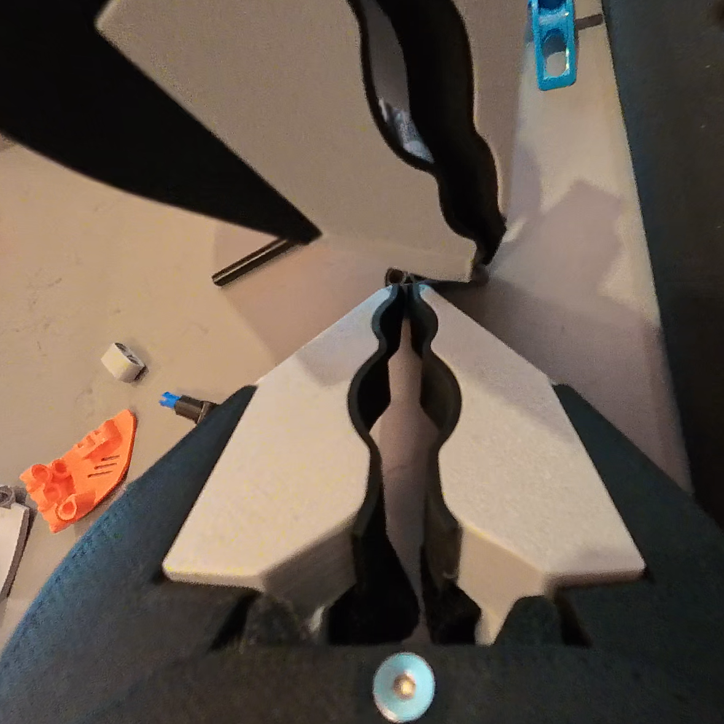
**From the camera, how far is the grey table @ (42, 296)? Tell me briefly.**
Maybe 22.2 cm.

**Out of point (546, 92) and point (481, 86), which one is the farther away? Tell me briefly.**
Point (546, 92) is the more distant one.

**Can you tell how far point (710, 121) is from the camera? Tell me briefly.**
About 11.3 cm.

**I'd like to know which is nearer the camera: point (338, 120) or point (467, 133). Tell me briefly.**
Point (338, 120) sits closer.

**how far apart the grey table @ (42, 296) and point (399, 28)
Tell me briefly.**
I get 19.8 cm.

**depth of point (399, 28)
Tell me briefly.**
Around 8.5 cm.

